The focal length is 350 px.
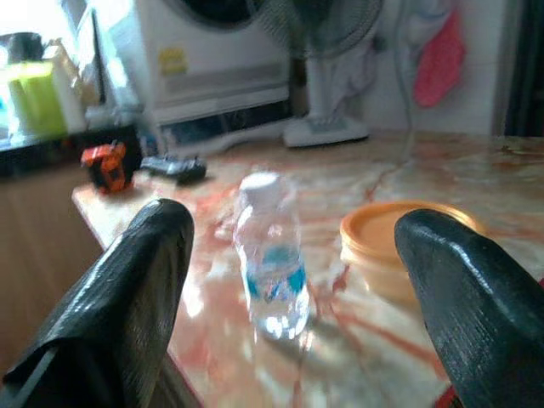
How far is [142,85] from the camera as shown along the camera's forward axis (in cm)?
116.2

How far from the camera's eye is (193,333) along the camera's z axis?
0.324 meters

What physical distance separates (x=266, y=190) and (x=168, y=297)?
0.612ft

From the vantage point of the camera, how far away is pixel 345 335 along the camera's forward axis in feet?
0.972

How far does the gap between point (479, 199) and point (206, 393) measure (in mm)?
458

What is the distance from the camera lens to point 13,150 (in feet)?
3.385

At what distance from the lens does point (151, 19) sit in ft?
3.442

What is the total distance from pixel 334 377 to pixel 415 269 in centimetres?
20.1

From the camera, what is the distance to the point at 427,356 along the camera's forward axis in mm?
264

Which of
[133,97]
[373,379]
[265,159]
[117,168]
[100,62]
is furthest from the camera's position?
[133,97]

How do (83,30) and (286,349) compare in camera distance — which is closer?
(286,349)

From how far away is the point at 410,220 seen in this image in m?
0.098

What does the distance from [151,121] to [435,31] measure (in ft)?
3.031

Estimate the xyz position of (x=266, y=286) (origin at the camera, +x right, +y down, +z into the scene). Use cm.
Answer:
(-0.9, 6.7, 27.9)

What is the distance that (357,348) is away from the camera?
0.923 feet

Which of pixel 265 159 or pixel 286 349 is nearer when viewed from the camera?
pixel 286 349

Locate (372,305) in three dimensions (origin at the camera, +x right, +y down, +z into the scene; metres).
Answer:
(0.090, 0.097, 0.328)

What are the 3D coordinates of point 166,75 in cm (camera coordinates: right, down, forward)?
(-36.2, -41.7, 112.6)

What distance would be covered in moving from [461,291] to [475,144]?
2.838 feet

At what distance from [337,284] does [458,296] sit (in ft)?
0.991

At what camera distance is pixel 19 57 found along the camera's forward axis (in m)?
1.238

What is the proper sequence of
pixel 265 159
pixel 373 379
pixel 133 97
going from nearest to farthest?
pixel 373 379
pixel 265 159
pixel 133 97

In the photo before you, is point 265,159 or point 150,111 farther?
point 150,111
